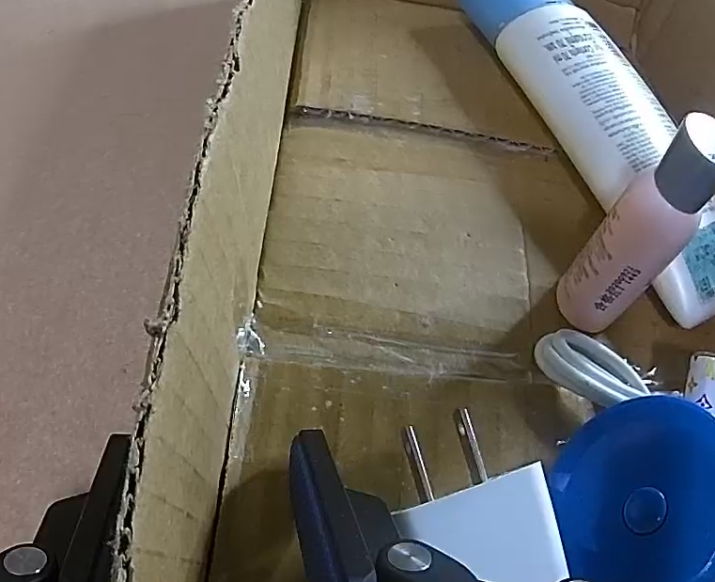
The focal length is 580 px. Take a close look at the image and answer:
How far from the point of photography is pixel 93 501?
0.270 feet

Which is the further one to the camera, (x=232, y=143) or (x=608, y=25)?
(x=608, y=25)

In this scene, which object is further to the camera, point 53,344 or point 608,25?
point 608,25

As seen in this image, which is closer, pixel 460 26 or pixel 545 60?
pixel 545 60

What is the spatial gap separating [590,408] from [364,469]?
0.213ft

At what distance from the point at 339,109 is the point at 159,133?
0.060 meters

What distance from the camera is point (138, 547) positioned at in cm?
6.8

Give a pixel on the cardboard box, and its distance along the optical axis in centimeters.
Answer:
(201, 204), 9.2 centimeters

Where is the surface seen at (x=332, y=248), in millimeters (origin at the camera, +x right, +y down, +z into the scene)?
(-7, -12, 161)

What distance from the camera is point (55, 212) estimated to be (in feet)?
0.517

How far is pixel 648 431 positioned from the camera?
0.368 ft

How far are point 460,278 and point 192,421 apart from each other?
0.303ft

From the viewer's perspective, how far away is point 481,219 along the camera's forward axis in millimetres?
173

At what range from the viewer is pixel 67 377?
134 millimetres

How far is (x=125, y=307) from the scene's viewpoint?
0.146 meters

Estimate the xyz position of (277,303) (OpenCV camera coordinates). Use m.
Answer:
(-0.021, 0.003, 0.150)

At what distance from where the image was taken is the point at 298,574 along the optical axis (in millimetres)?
118
